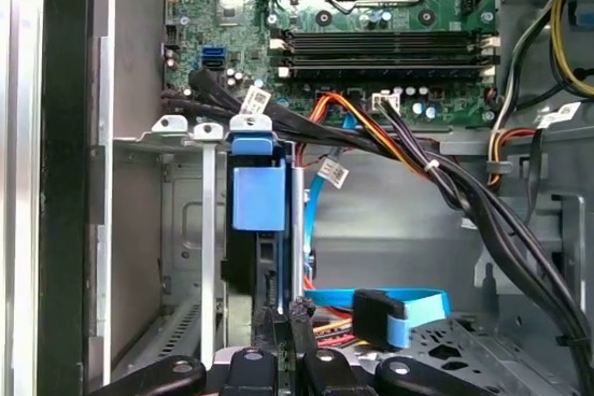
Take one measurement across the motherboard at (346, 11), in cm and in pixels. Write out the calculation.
Actual size ~ 24.4 cm
Edge pixels: (166, 11), (495, 11)
Apparent size = 495 - 166 = 329 px
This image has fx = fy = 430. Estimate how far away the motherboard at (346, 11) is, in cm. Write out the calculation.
Depth = focal length * actual size / apparent size = 430 * 24.4 / 329 = 31.9 cm
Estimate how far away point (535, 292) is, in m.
0.198
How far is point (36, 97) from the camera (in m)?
0.351
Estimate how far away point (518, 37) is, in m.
0.314
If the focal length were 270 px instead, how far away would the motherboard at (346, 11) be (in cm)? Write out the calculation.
Depth = focal length * actual size / apparent size = 270 * 24.4 / 329 = 20.0 cm
